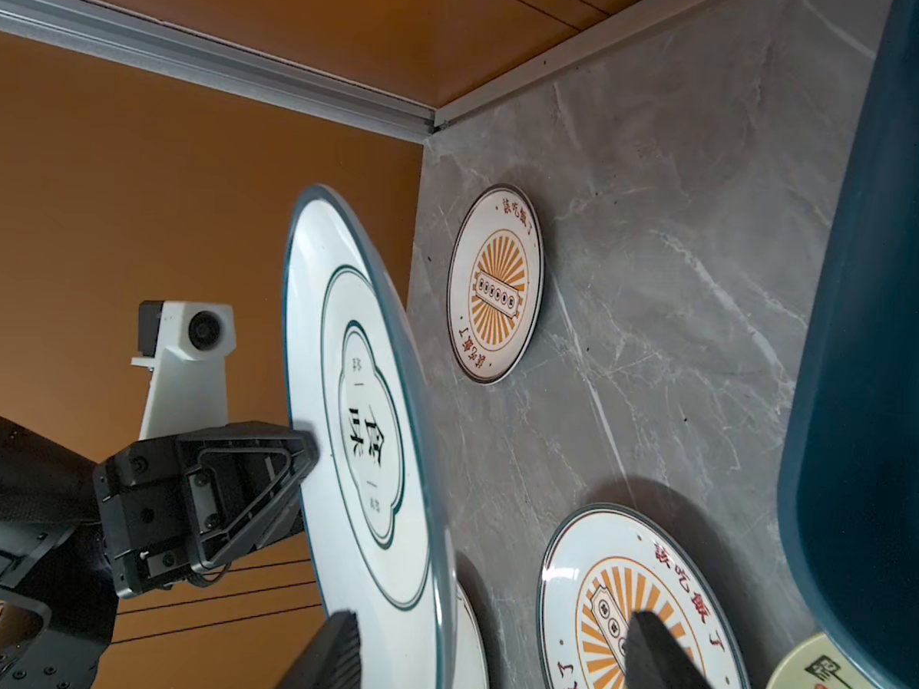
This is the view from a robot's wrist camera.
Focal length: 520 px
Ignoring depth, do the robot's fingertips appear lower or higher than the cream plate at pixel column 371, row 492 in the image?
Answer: Lower
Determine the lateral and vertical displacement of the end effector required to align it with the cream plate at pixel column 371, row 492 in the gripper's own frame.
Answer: Left 4.4 centimetres and down 5.4 centimetres
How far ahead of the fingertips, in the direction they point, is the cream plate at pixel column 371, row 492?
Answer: 9.6 centimetres
